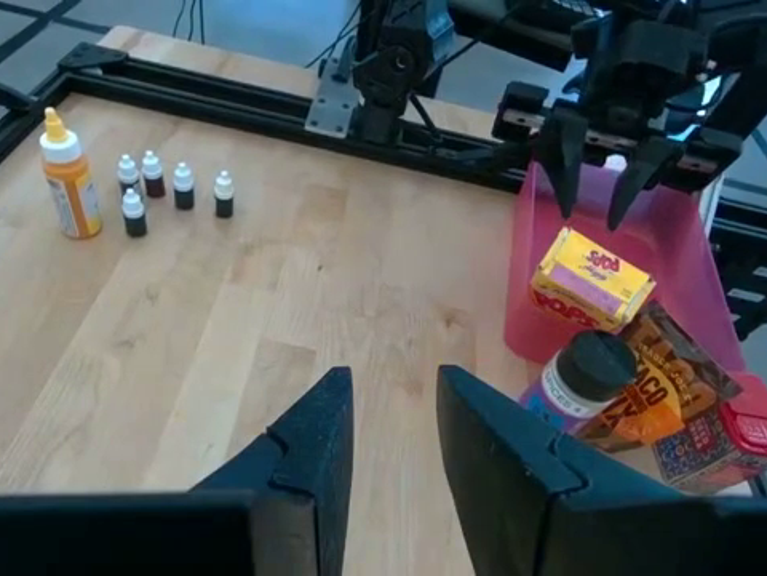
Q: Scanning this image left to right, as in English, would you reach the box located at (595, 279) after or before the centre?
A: after
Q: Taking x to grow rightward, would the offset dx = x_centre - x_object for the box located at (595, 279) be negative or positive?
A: negative
